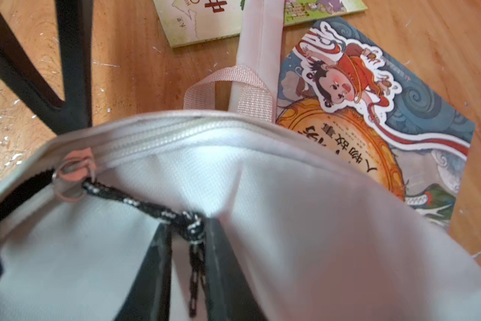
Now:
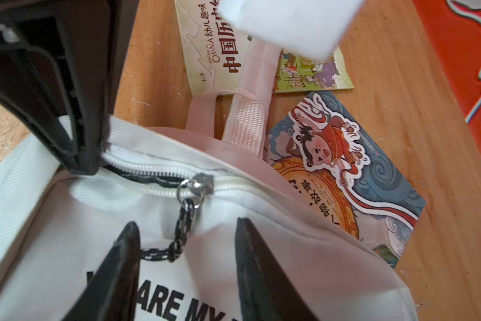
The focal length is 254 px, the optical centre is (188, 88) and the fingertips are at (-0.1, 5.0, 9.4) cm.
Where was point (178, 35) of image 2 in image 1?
out of view
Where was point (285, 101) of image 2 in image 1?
[287, 36]
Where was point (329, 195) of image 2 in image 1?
[359, 136]
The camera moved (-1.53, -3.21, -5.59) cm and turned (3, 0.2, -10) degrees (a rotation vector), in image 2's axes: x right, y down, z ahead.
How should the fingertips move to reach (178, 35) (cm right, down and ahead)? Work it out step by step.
Match in image 1: out of view, so can't triangulate
Depth by eye ~ 31.1 cm
Right of the camera ~ -1.2 cm
Down from the camera ~ -6.1 cm
From the fingertips = (right, down, depth) - fingertips = (-1.2, -6.1, 31.1) - (-0.1, 5.0, 9.4) = (-1.1, -11.1, 21.7) cm
Would closing now pinch that exact spot? no
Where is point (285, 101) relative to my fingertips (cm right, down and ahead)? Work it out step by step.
Match in image 1: (287, 36)
Lens distortion: small, but non-square pixels can throw off triangulation
Depth by eye ~ 31.1 cm
Right of the camera ~ 12.0 cm
Down from the camera ~ 1.5 cm
From the fingertips = (right, down, depth) - fingertips = (12.0, 1.5, 31.1) - (-0.1, 5.0, 9.4) = (12.1, -3.5, 21.7) cm
Would closing now pinch that exact spot? no
